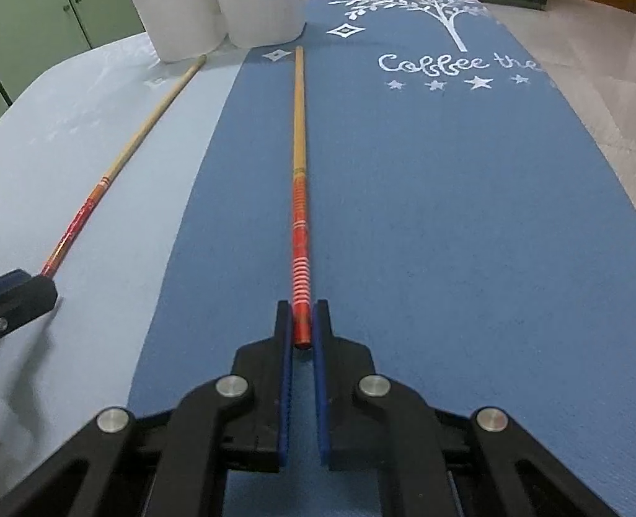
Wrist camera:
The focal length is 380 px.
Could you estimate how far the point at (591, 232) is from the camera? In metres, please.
~0.137 m

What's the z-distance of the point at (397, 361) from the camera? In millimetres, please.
~124 mm

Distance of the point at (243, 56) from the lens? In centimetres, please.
~27.2 cm

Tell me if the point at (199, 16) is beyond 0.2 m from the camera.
Yes

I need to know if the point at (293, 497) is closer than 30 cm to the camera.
Yes

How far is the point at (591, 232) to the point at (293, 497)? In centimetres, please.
~15.7 cm

